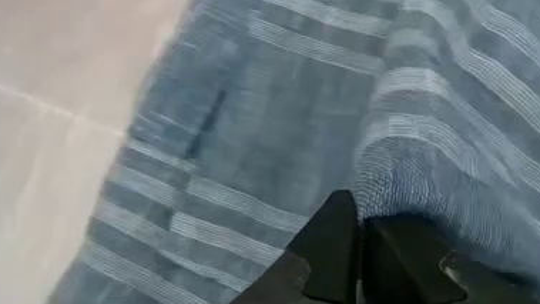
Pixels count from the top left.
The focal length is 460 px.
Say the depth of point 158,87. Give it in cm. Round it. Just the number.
21

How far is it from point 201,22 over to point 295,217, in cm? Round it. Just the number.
10

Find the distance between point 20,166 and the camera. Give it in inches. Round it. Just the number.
9

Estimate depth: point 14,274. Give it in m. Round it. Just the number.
0.23

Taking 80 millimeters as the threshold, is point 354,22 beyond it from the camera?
Yes.

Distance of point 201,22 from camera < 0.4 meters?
Yes.

